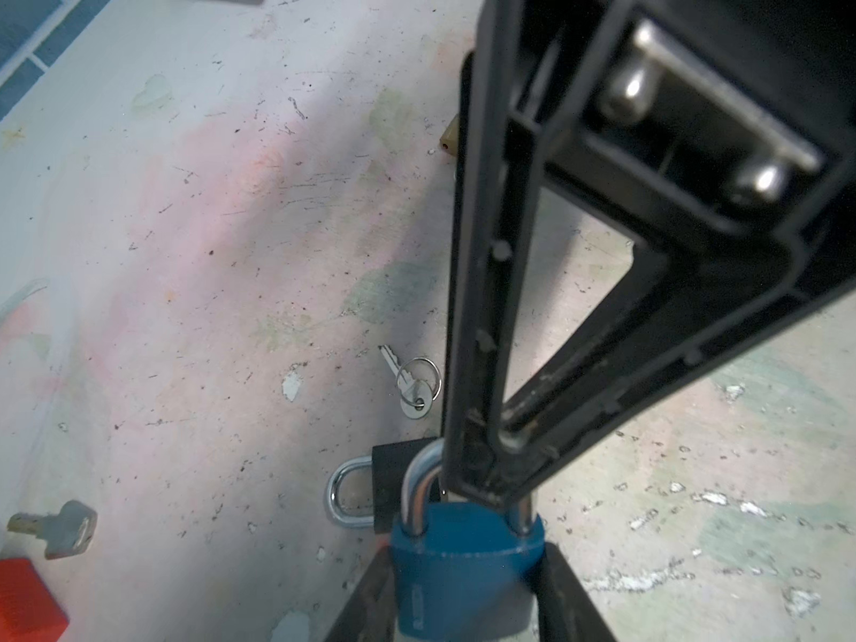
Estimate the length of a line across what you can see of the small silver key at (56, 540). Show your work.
True size: about 2.2 cm
Endpoints: (50, 515), (61, 557)
Apparent size = sqrt((61 - 50)^2 + (557 - 515)^2) = 43 px
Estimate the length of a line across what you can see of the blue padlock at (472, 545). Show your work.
True size: about 3.7 cm
Endpoints: (392, 533), (541, 557)
Apparent size = sqrt((541 - 392)^2 + (557 - 533)^2) = 151 px
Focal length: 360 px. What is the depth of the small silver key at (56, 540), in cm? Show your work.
Distance from the camera = focal length * true size / apparent size = 360 * 2.2 / 43 = 18.4 cm
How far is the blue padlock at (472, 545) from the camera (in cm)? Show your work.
Distance from the camera = focal length * true size / apparent size = 360 * 3.7 / 151 = 8.8 cm
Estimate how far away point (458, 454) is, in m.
0.069
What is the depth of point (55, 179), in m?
0.277
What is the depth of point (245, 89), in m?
0.269
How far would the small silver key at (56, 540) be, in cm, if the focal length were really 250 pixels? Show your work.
Distance from the camera = focal length * true size / apparent size = 250 * 2.2 / 43 = 12.8 cm
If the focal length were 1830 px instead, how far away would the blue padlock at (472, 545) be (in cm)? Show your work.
Distance from the camera = focal length * true size / apparent size = 1830 * 3.7 / 151 = 44.8 cm
